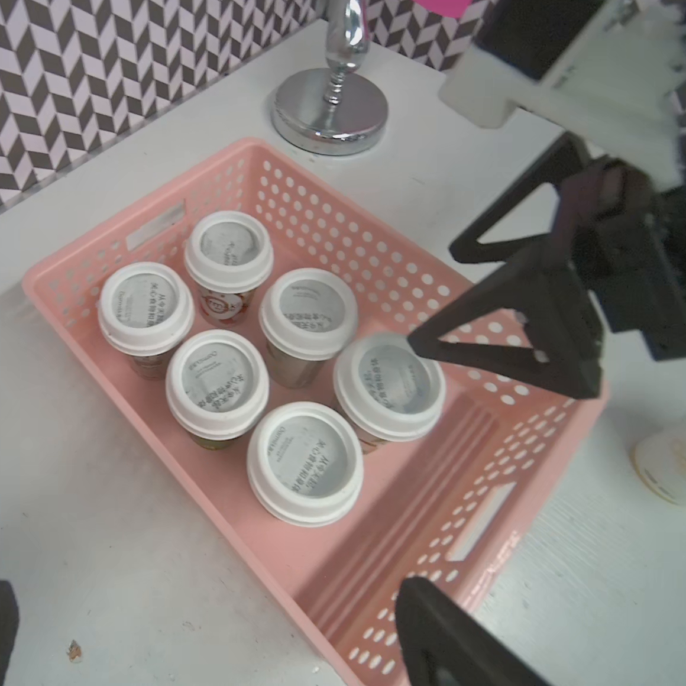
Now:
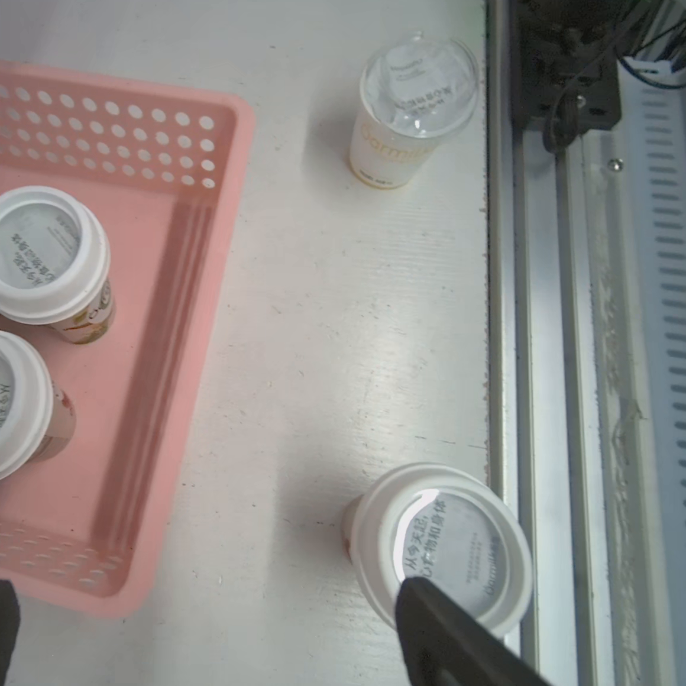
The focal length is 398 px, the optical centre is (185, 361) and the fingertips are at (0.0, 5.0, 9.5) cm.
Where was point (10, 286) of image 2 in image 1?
[367, 395]
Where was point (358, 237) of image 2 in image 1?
[622, 524]
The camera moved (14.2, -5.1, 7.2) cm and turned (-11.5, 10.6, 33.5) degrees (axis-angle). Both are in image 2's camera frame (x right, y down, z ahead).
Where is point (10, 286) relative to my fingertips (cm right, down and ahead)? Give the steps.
Match in image 1: (367, 395)
Lens distortion: small
With the camera's turn undone = (367, 395) rotated by (11.5, -10.6, -33.5) degrees = (258, 237)
Shift in x = 258 - 10 = 248 px
Pixels from centre = 258 - 185 = 73 px
Depth = (focal length * move right - pixels from centre * move ahead) / shift = (398 * 14.2 - 73 * 7.2) / 248 = (5651.6 - 525.6) / 248 = 5126 / 248 = 20.7 cm
Right of the camera: about -9.1 cm
Down from the camera: about -3.6 cm
Offset = (right, down, depth) - fingertips = (-9.1, -3.6, 20.7) - (0.0, 5.0, 9.5) = (-9.1, -8.6, 11.2) cm
Between the fingers? no
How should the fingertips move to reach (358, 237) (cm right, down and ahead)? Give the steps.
Match in image 1: (622, 524)
Lens distortion: small
With the camera's turn undone = (622, 524) rotated by (11.5, -10.6, -33.5) degrees = (481, 221)
Shift in x = 481 - 358 = 123 px
Pixels from centre = 481 - 185 = 296 px
Depth = (focal length * move right - pixels from centre * move ahead) / shift = (398 * 14.2 - 296 * 7.2) / 123 = (5651.6 - 2131.2) / 123 = 3520.4 / 123 = 28.6 cm
Right of the camera: about 12.4 cm
Down from the camera: about -8.4 cm
Offset = (right, down, depth) - fingertips = (12.4, -8.4, 28.6) - (0.0, 5.0, 9.5) = (12.4, -13.4, 19.1) cm
Between the fingers? no
